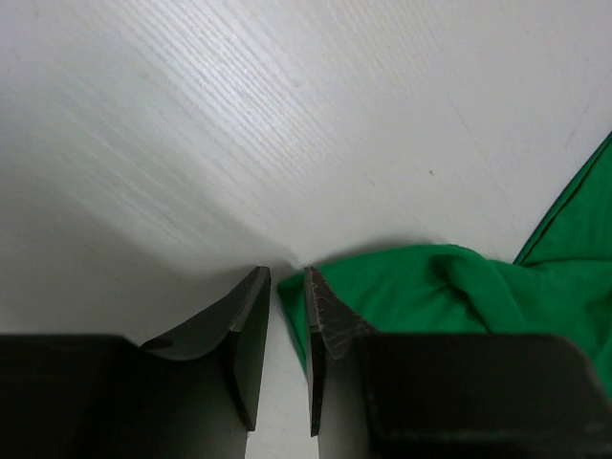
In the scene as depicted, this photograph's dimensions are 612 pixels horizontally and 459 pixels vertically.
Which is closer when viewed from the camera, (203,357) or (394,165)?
(203,357)

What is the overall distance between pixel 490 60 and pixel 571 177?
10.9cm

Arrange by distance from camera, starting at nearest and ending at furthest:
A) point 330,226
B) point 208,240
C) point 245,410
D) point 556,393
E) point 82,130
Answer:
point 556,393
point 245,410
point 82,130
point 208,240
point 330,226

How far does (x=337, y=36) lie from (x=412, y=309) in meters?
0.133

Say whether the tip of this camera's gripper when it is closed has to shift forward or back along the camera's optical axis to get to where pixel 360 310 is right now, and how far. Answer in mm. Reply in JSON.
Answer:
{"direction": "forward", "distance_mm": 29}

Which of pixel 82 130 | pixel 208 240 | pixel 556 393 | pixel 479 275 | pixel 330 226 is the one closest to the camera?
pixel 556 393

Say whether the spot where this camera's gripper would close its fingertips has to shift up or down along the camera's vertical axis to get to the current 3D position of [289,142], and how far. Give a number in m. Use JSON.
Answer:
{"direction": "up", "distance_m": 0.051}

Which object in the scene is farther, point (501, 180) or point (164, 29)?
point (501, 180)

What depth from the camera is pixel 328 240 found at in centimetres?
16.2

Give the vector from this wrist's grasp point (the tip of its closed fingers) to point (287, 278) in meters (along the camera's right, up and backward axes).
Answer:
(0.001, -0.002, -0.009)

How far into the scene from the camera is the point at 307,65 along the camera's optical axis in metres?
0.136

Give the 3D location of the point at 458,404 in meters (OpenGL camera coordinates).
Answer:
(0.013, -0.014, -0.030)

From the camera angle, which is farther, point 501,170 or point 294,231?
point 501,170

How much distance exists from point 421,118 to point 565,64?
0.104m

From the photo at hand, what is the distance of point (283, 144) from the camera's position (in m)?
0.141

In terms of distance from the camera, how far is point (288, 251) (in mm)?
155

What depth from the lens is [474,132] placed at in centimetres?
18.4

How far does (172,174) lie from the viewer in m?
0.126

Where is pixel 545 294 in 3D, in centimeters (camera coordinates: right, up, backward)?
(15.3, -3.8, -23.1)

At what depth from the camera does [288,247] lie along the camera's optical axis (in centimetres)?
15.4

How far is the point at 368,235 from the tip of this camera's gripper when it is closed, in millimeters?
46

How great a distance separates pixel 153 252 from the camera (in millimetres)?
131

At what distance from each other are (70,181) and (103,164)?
1.1 cm

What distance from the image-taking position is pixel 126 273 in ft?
0.421

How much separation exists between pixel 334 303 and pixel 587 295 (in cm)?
25.6

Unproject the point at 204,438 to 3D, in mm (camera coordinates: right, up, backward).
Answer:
(-16, -34, -61)
